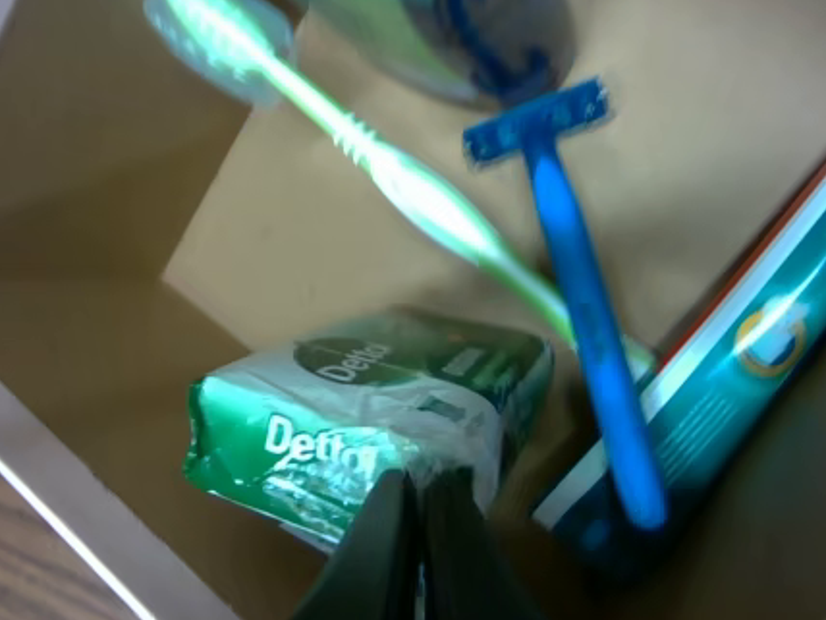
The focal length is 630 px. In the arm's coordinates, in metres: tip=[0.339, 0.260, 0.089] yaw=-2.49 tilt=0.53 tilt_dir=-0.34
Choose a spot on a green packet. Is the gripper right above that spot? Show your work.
Green packet: pixel (315, 443)
Spot straight below the gripper: (512, 395)
Offset right in the picture ≈ -0.017 m
Offset up in the picture ≈ 0.008 m (as if seen from straight overhead; perspective puts the point's pixel below the landing spot)
Picture right, in the arm's axes = (cos(yaw), sin(yaw)) = (cos(-2.49), sin(-2.49)) = (-0.795, -0.606)
Picture up, in the arm's axes = (-sin(yaw), cos(yaw)) = (0.606, -0.795)
Move = offset right × picture right + offset up × picture up = -0.017 × (-0.795, -0.606) + 0.008 × (0.606, -0.795) = (0.018, 0.004) m
Target = tip + move = (0.339, 0.260) + (0.018, 0.004) = (0.357, 0.264) m
Distance to move = √(0.018² + 0.004²) = 0.018 m
Lined up (within 0.02 m)? 0.018 < 0.02, so yes
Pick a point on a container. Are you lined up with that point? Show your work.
Container: pixel (105, 230)
Spot straight below the gripper: (512, 395)
Offset right in the picture ≈ -0.120 m
Offset up in the picture ≈ 0.049 m
Picture right, in the arm's axes = (cos(yaw), sin(yaw)) = (cos(-2.49), sin(-2.49)) = (-0.795, -0.606)
Picture up, in the arm's axes = (-sin(yaw), cos(yaw)) = (0.606, -0.795)
Move = offset right × picture right + offset up × picture up = -0.120 × (-0.795, -0.606) + 0.049 × (0.606, -0.795) = (0.125, 0.034) m
Target = tip + move = (0.339, 0.260) + (0.125, 0.034) = (0.464, 0.294) m
Distance to move = √(0.125² + 0.034²) = 0.130 m
Lined up (within 0.02 m)? 0.130 ≥ 0.02, so no
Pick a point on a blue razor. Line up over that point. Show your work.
Blue razor: pixel (525, 132)
Spot straight below the gripper: (512, 395)
Offset right in the picture ≈ 0.005 m
Offset up in the picture ≈ 0.076 m
Picture right, in the arm's axes = (cos(yaw), sin(yaw)) = (cos(-2.49), sin(-2.49)) = (-0.795, -0.606)
Picture up, in the arm's axes = (-sin(yaw), cos(yaw)) = (0.606, -0.795)
Move = offset right × picture right + offset up × picture up = 0.005 × (-0.795, -0.606) + 0.076 × (0.606, -0.795) = (0.042, -0.063) m
Target = tip + move = (0.339, 0.260) + (0.042, -0.063) = (0.381, 0.197) m
Distance to move = √(0.042² + (-0.063)²) = 0.076 m
Already lined up (within 0.02 m)? 0.076 ≥ 0.02, so no
